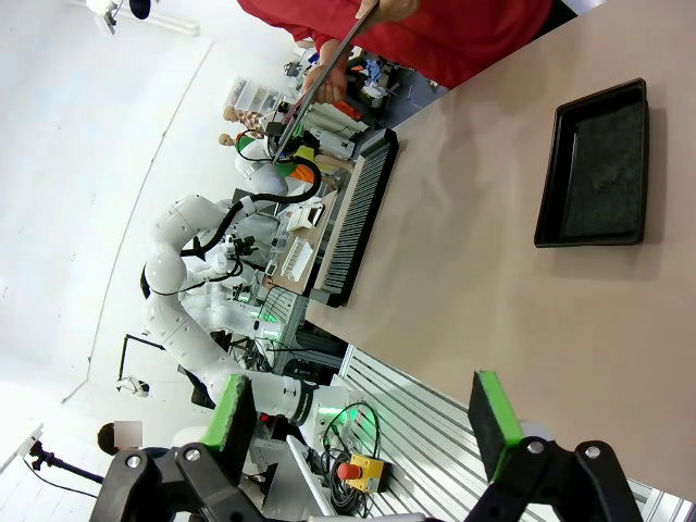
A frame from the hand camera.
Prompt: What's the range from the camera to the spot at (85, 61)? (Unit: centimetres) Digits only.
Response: 398

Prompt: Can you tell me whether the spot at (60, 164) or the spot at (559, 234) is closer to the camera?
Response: spot at (559, 234)

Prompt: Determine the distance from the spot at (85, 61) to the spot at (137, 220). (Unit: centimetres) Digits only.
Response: 247

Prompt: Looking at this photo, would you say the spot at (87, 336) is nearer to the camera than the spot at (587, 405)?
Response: Nope

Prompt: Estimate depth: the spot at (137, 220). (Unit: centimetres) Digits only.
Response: 476

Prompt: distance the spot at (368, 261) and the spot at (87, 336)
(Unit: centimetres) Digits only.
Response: 536

